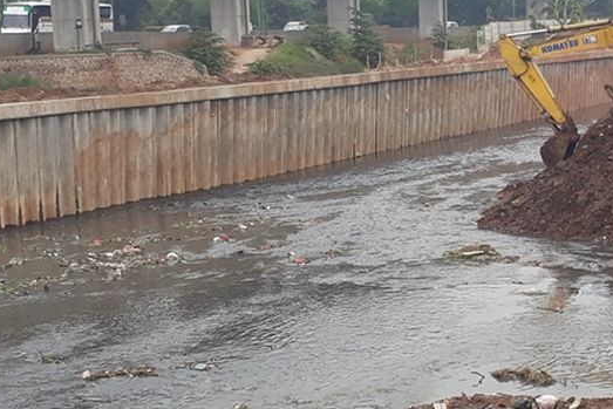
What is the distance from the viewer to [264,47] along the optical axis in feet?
183

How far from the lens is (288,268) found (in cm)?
2227

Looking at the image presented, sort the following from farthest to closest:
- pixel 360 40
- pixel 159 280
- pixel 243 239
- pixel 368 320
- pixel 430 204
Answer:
pixel 360 40
pixel 430 204
pixel 243 239
pixel 159 280
pixel 368 320

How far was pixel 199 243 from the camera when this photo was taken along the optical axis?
83.5 ft

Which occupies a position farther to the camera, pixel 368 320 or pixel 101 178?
pixel 101 178

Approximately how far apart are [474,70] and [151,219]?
2509 centimetres

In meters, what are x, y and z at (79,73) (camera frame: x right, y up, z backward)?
(-7.16, 4.14, -40.69)

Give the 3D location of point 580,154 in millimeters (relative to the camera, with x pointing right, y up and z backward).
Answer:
(5695, 1052, -27565)

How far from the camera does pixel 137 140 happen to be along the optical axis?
32627 millimetres

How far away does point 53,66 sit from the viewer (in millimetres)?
39923

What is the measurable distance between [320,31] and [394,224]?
30.2 m

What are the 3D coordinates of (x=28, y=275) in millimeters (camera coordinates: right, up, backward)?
(-4743, -1222, -22036)

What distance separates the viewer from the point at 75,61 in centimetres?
4074

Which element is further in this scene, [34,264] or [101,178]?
[101,178]

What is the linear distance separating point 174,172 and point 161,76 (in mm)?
11024

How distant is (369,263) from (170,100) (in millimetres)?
12502

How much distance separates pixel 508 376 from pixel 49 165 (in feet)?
56.1

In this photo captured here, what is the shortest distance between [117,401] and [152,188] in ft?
62.8

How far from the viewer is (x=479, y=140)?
48894mm

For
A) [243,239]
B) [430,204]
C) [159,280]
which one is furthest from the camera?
[430,204]

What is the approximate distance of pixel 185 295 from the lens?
66.1 feet

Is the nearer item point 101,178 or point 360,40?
point 101,178

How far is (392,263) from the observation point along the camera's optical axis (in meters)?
22.6
